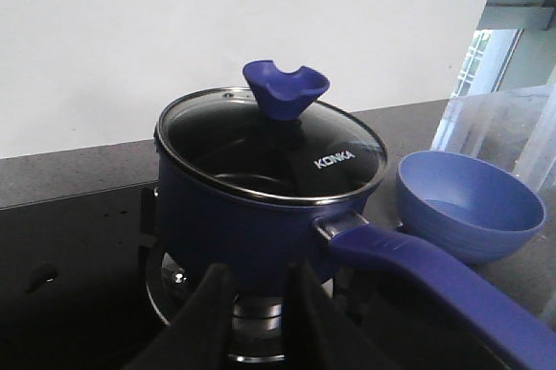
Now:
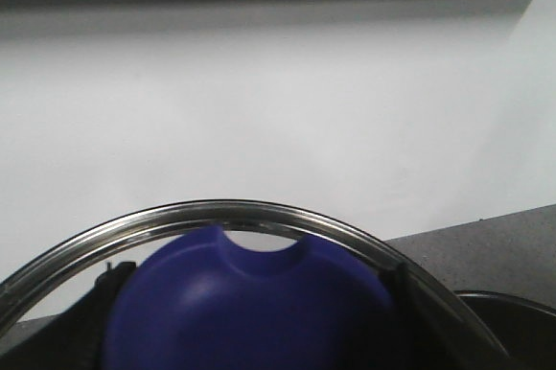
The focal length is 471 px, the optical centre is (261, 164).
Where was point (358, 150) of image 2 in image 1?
[188, 36]
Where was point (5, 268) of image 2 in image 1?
out of view
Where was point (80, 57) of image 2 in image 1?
out of view
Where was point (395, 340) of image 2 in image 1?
on the gripper
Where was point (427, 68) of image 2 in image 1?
out of view
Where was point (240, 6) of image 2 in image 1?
out of view
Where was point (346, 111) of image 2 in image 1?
out of view
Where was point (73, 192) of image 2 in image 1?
out of view
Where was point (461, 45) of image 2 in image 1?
out of view
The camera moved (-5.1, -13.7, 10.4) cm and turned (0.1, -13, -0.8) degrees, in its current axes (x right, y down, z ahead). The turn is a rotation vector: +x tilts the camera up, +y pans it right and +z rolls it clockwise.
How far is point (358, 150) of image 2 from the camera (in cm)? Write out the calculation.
Same point in image 1: (188, 36)
Lens distortion: small
Without the rotation = (188, 36) rotated by (-0.1, 13, 0.8) degrees = (297, 38)
Shift in y = 38 - 150 = -112 px
Pixels from centre = 38 - 164 = -126 px
Depth = (focal length · move down - pixels from centre · move ahead) / shift = (471 · (-13.7) - (-126) · 10.4) / (-112) = (-6452.7 - (-1310.4)) / (-112) = -5142.3 / (-112) = 45.9 cm
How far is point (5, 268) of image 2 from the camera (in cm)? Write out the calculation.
Same point in image 1: out of view, so can't triangulate
Depth by eye ≈ 39.6 cm
